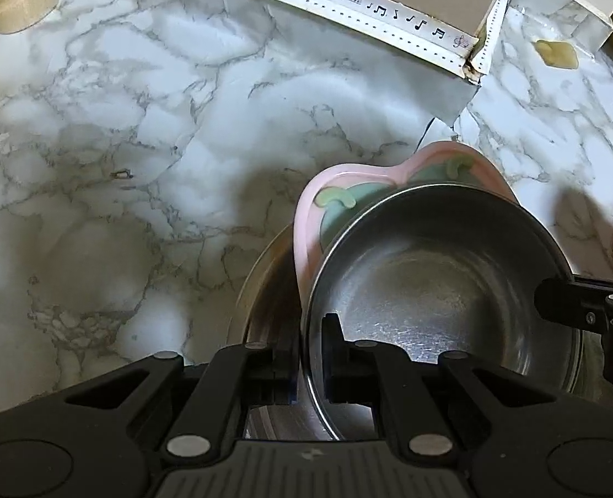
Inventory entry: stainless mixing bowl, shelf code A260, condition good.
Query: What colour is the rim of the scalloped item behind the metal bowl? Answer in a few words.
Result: Light pink
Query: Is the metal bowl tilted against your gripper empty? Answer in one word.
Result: Yes
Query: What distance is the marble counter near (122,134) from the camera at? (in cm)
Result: 26 cm
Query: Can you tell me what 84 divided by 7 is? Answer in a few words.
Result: 12
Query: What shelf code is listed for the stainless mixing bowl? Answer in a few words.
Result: A260
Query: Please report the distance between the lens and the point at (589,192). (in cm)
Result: 29 cm
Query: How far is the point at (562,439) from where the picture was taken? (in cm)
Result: 6 cm
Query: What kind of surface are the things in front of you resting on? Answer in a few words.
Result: A marble-patterned surface
